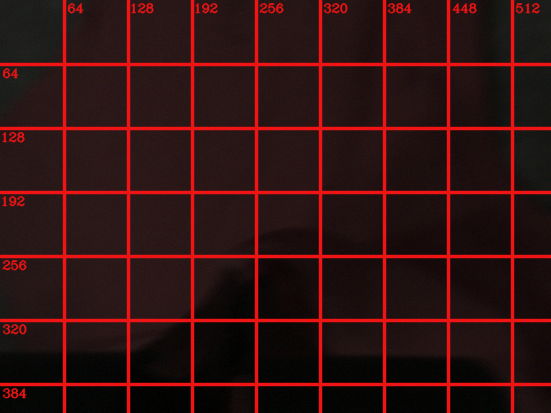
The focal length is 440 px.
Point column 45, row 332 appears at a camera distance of 20.2 inches.
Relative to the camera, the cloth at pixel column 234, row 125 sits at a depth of 11.2 inches.
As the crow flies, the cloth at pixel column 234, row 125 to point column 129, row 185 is 5.0 inches.
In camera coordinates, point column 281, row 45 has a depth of 10.0 inches.
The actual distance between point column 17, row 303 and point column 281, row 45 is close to 20.2 inches.
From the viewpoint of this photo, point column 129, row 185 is 14.3 inches away.
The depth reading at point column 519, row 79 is 7.2 inches.
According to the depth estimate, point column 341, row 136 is 9.3 inches from the camera.
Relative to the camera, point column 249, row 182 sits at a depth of 11.0 inches.
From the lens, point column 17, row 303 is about 22.2 inches away.
